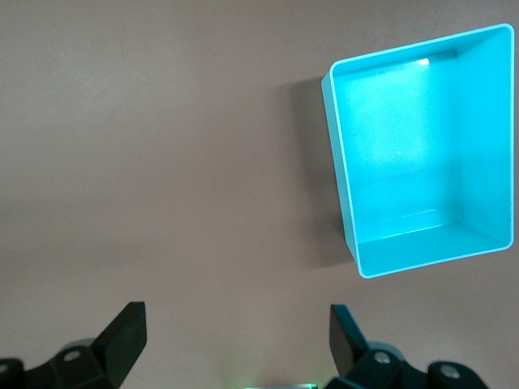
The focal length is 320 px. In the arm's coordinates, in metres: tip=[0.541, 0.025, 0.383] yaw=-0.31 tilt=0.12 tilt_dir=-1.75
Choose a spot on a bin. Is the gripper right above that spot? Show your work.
Bin: pixel (341, 161)
Where the gripper would land: (249, 178)
Gap right in the image: about 0.134 m
Gap up in the image: about 0.039 m
Image right, in the arm's axes = (cos(yaw), sin(yaw)) = (cos(-0.31), sin(-0.31)) = (0.952, -0.305)
Image up, in the arm's axes = (-sin(yaw), cos(yaw)) = (0.305, 0.952)
Move = gap right * image right + gap up * image up = 0.134 * (0.952, -0.305) + 0.039 * (0.305, 0.952) = (0.139, -0.004) m
Target = tip + move = (0.541, 0.025) + (0.139, -0.004) = (0.680, 0.021) m
Length of the move = sqrt(0.139^2 + (-0.004)^2) = 0.139 m
Lined up (within 0.02 m)? 0.139 >= 0.02, so no
